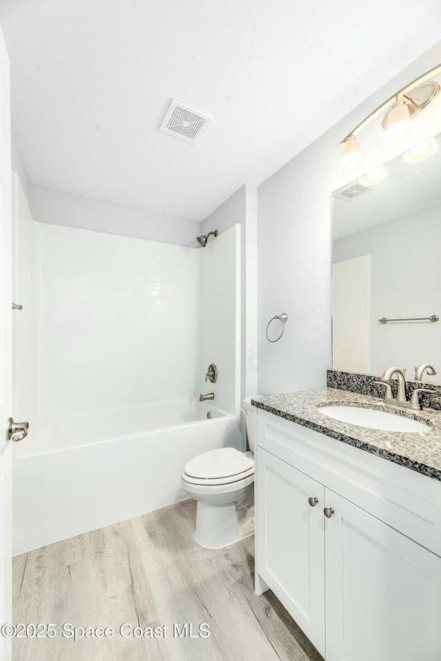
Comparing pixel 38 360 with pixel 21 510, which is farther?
pixel 38 360

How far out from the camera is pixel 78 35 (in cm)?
116

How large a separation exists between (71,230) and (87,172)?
51 centimetres

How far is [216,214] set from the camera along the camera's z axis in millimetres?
2766

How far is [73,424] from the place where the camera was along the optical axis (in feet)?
7.88

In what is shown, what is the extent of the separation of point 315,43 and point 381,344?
1.32 metres

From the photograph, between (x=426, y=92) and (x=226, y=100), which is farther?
(x=226, y=100)

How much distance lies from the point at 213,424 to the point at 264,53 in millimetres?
2135

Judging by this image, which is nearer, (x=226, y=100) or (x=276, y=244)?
(x=226, y=100)

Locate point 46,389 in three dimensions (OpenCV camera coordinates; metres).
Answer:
(-1.42, 0.48, 2.35)

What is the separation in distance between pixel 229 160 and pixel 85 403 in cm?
225

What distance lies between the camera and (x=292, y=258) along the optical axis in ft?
6.34

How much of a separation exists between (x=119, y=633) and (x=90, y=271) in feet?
7.68

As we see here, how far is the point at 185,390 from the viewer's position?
2971mm

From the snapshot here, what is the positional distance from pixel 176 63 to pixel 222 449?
209cm

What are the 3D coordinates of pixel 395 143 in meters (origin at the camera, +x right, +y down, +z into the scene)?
(0.80, -0.85, 1.31)

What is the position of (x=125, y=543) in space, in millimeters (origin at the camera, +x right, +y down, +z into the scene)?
(-542, 1218, 1648)

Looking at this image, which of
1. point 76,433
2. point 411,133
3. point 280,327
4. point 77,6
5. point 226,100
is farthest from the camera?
point 76,433

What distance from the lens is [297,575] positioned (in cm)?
104

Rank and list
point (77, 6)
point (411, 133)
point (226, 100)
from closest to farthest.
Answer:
point (77, 6), point (411, 133), point (226, 100)

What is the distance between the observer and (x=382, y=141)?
136 cm

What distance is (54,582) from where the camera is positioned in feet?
4.55

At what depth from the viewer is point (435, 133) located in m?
1.18
